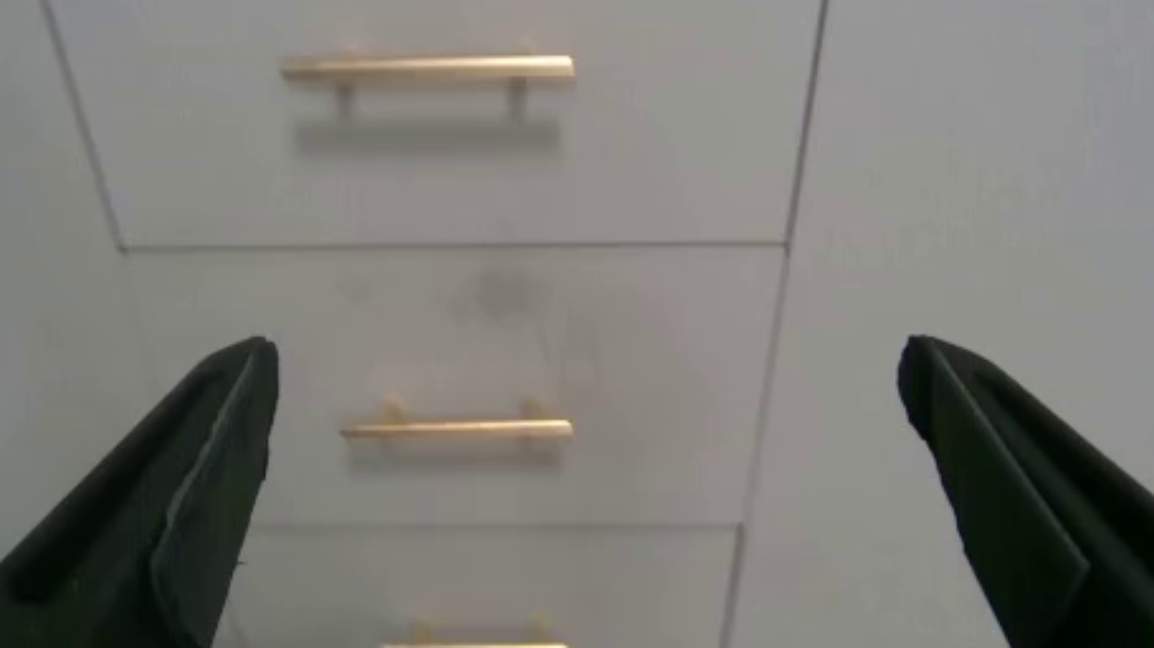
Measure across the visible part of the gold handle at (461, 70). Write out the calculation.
Actual size ≈ 14.4 cm
Opposite edges: (282, 70), (573, 70)
Apparent size = 573 - 282 = 291 px
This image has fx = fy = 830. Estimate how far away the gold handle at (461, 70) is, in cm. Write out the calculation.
Depth = focal length × actual size / apparent size = 830 × 14.4 / 291 = 41.1 cm
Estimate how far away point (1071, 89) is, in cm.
41.9
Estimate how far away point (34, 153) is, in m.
0.440
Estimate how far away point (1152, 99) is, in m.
0.424
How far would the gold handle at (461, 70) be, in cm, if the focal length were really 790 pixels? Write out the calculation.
Depth = focal length × actual size / apparent size = 790 × 14.4 / 291 = 39.1 cm
